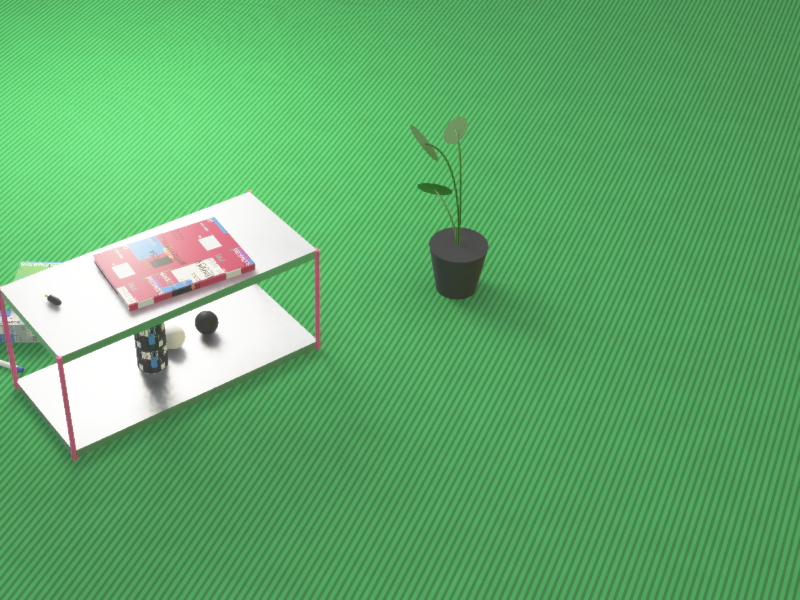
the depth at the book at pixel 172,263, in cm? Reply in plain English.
Seen from the camera, the book at pixel 172,263 lies at a depth of 238 centimetres.
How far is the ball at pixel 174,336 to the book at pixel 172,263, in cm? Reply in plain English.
A string stretched from the ball at pixel 174,336 to the book at pixel 172,263 would measure 18 centimetres.
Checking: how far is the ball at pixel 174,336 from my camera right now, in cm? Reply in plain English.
The ball at pixel 174,336 lies at roughly 251 centimetres from the camera.
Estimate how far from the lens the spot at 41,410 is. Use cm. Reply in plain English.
The camera depth at the spot at 41,410 is 241 centimetres.
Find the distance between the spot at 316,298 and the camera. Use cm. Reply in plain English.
The camera depth at the spot at 316,298 is 250 centimetres.
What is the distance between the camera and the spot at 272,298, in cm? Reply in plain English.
The camera depth at the spot at 272,298 is 268 centimetres.
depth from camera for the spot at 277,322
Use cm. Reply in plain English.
The range from the camera to the spot at 277,322 is 260 centimetres.
